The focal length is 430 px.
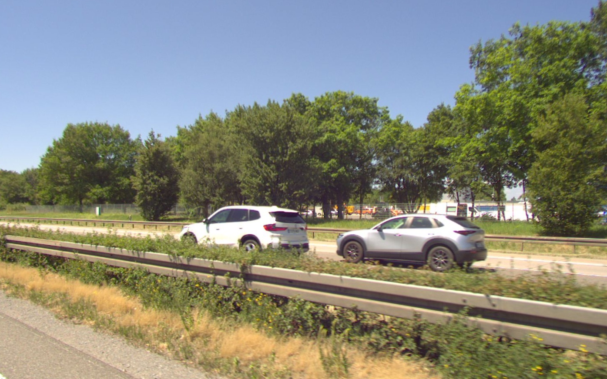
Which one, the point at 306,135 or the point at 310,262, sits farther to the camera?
the point at 306,135

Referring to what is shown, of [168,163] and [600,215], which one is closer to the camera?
[600,215]

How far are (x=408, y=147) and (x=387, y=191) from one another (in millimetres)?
12906

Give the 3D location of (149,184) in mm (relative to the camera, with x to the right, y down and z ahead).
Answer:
(-16027, -477, 44584)

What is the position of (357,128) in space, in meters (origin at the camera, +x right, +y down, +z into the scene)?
(5.36, -5.96, 44.00)

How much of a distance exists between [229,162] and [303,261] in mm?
30199

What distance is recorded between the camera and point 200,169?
136ft

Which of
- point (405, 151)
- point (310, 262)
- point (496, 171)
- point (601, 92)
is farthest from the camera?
point (405, 151)

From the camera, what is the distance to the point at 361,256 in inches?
375

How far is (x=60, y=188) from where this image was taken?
75205 millimetres

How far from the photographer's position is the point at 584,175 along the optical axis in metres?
22.1

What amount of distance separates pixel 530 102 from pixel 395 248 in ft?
85.6

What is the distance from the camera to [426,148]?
46.4m

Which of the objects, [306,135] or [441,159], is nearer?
[306,135]

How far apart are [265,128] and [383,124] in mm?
16443

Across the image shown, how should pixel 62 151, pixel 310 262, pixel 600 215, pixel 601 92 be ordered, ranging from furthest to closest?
pixel 62 151
pixel 601 92
pixel 600 215
pixel 310 262

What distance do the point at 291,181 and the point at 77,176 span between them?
2227 inches

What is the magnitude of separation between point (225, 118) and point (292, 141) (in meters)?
23.3

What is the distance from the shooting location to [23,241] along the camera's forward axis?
372 inches

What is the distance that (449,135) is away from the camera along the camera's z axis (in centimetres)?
4470

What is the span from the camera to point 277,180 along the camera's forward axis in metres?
35.7

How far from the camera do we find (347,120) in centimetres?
4533

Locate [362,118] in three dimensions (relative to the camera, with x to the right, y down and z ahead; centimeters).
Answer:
(596, -698, 4458)
